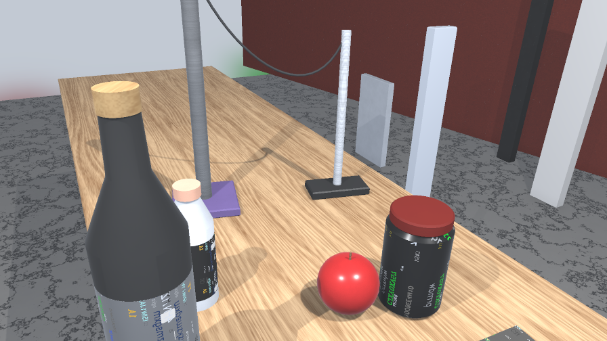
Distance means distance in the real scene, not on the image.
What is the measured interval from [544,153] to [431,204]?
7.666 ft

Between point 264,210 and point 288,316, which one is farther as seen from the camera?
point 264,210

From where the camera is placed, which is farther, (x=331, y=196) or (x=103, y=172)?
(x=103, y=172)

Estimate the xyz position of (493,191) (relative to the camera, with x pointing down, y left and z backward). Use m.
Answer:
(0.127, -1.132, -2.680)

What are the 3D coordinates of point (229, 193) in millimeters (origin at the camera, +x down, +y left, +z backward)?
(40, 126, -768)

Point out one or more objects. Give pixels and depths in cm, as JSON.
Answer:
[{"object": "jar", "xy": [416, 256], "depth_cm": 48.7}, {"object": "bottle", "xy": [137, 233], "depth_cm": 31.7}]

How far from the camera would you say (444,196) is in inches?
102.79

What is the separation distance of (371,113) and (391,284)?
8.126 feet

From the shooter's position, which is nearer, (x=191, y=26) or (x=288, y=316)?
(x=288, y=316)

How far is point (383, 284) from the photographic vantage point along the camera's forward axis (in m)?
0.535

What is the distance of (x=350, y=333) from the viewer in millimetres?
507

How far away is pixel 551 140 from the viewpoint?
2.466m

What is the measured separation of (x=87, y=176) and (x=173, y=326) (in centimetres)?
59.1

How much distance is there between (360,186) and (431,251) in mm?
329

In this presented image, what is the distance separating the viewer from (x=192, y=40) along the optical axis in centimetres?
63.8

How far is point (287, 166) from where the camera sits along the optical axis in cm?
90.9

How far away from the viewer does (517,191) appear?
268.7cm

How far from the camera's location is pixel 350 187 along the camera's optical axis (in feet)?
2.622
